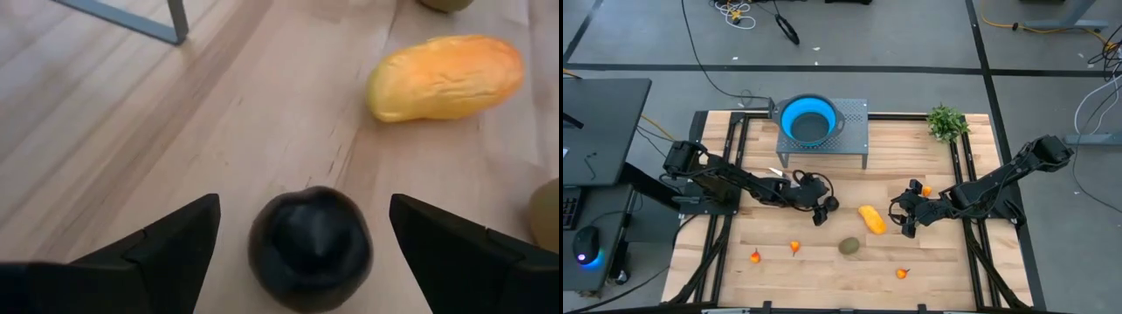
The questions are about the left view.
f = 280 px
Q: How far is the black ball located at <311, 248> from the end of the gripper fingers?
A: The fingertips are 18 millimetres from the black ball located at <311, 248>.
